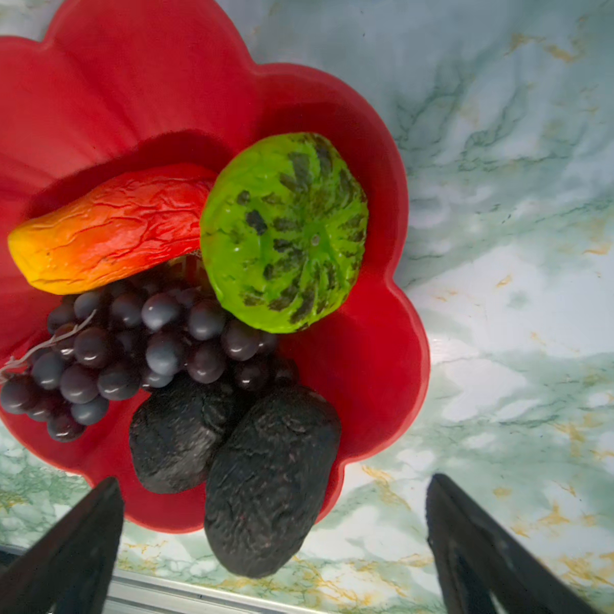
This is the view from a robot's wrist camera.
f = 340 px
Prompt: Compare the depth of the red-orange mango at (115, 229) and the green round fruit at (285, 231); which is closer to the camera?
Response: The green round fruit.

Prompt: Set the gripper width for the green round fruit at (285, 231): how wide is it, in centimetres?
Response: Roughly 6.1 cm.

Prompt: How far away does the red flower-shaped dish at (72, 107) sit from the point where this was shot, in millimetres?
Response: Roughly 156 mm.

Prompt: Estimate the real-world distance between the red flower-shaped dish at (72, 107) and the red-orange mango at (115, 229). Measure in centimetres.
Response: Roughly 5.6 cm.

